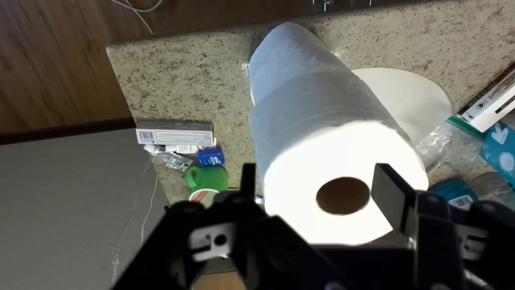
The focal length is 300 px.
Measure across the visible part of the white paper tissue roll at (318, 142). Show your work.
Actual size: about 13.0 cm
Endpoints: (264, 201), (369, 89)
Size in the image = sqrt((369 - 264)^2 + (201 - 89)^2) = 154 px
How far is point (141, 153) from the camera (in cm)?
127.9
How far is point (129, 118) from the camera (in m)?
1.56
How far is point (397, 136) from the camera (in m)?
0.20
